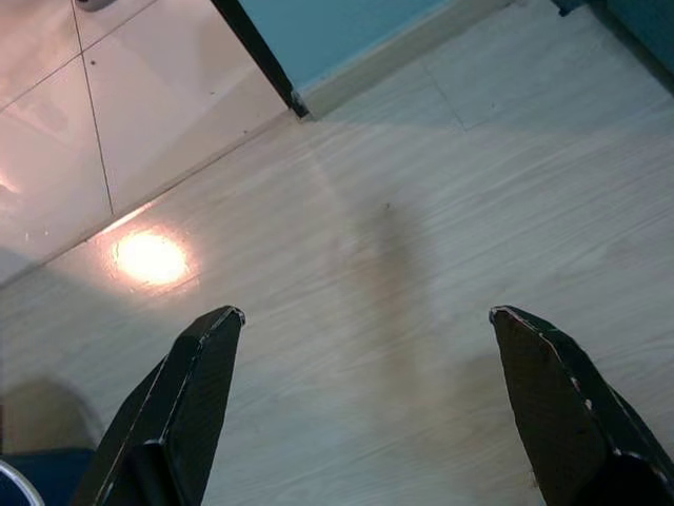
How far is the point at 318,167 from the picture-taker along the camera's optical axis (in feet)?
2.70

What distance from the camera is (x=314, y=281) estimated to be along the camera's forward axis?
0.74 metres

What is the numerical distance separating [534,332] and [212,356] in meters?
0.07

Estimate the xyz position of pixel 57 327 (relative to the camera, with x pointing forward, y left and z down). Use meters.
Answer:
(0.908, 0.602, 0.160)

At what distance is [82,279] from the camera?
3.022ft

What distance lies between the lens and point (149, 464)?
67mm

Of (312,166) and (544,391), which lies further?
(312,166)

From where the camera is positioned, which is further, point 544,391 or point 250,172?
point 250,172

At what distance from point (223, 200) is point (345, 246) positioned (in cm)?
28.4

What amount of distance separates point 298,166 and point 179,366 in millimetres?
783

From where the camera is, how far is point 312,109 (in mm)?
847

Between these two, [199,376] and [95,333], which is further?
[95,333]

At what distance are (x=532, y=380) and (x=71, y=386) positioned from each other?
0.99 meters

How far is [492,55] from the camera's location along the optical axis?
2.742 feet

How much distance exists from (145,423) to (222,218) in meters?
0.81

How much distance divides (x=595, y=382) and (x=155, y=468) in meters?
0.08

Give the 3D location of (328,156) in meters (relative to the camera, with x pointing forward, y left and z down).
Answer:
(0.826, 0.024, -0.183)

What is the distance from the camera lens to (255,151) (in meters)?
0.88

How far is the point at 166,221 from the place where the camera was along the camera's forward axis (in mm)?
890

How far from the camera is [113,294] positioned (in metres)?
0.88

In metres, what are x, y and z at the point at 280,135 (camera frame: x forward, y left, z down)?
(0.869, 0.121, -0.236)
